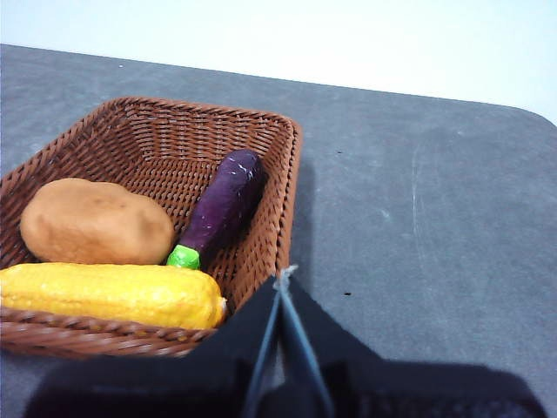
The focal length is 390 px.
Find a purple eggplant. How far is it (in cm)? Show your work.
Position in the image: (227, 205)
Edges: (199, 201), (242, 226)
Span in pixels = sqrt((242 - 199)^2 + (226 - 201)^2) = 50 px
Real span ≈ 4.0 cm
Distance = focal length * real span / span in pixels = 390 * 4.0 / 50 = 31.2 cm
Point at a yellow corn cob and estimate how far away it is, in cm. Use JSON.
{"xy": [153, 295], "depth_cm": 20.7}
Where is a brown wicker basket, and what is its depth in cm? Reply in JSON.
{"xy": [159, 147], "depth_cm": 40.6}
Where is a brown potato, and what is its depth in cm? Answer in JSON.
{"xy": [78, 219], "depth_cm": 22.7}
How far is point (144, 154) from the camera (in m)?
0.403
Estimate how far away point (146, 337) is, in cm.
18.0
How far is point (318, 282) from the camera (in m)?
0.300
